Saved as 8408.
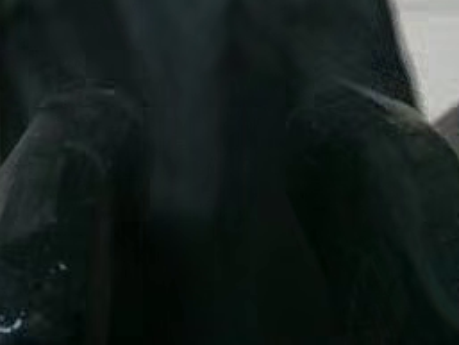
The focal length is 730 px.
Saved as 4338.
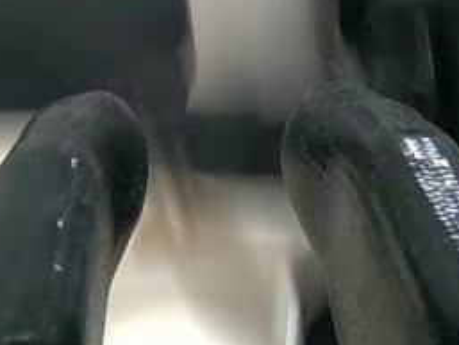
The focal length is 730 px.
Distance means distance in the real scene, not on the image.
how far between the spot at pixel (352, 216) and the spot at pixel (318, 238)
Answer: about 1.4 cm
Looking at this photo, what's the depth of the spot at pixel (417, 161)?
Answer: about 7.2 cm
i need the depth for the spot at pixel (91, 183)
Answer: about 7.3 cm
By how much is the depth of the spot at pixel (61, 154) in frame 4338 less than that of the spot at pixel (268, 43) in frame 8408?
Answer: 5.5 cm
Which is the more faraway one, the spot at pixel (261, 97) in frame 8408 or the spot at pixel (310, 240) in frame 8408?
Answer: the spot at pixel (261, 97) in frame 8408
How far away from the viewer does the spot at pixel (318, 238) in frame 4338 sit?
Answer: about 8.9 cm
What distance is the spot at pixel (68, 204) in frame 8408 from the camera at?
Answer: about 6.8 cm
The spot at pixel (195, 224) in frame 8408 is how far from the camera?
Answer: about 11.3 cm
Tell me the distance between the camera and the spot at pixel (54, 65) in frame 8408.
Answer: about 12.8 cm
